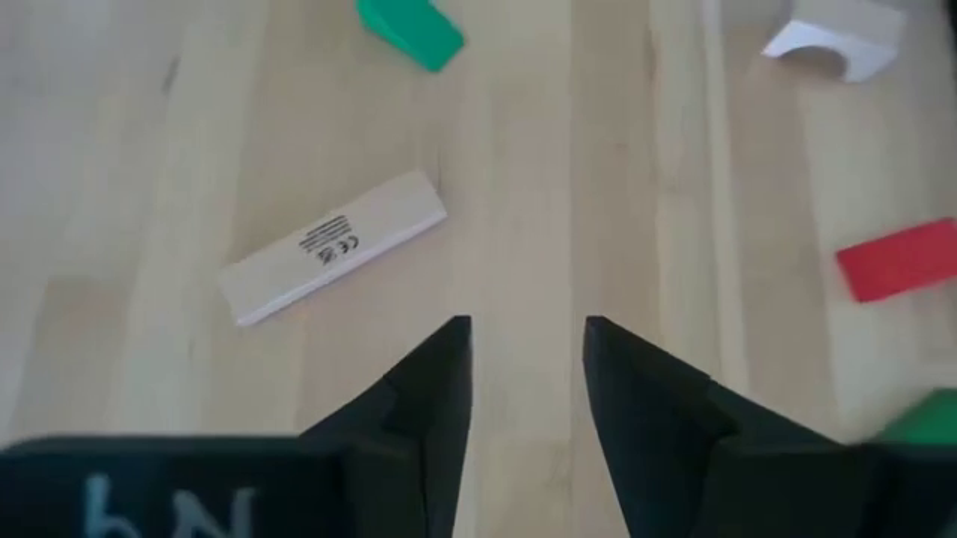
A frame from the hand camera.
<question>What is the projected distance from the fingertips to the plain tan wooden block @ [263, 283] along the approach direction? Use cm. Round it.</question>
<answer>~13 cm</answer>
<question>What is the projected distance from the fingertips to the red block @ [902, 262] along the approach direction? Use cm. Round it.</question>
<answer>~15 cm</answer>
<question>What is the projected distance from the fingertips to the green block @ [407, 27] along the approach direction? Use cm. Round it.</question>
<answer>~22 cm</answer>
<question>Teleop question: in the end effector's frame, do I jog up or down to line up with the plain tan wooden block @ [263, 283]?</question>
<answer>down</answer>
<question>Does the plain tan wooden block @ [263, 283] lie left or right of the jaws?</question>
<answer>left</answer>
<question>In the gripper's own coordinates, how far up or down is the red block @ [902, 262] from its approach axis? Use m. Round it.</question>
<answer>down: 0.03 m</answer>
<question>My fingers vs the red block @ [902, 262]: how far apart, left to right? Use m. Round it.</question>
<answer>right: 0.22 m</answer>
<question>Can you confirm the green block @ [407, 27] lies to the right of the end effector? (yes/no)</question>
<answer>no</answer>
